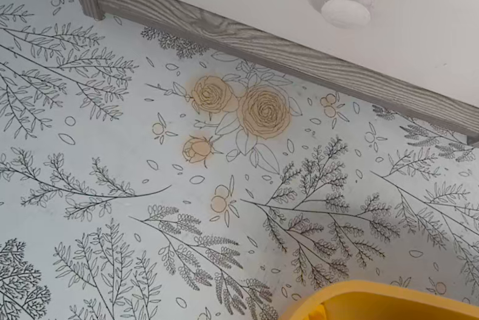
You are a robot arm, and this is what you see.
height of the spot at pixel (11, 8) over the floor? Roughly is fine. ~0 centimeters
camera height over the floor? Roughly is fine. ~28 centimeters
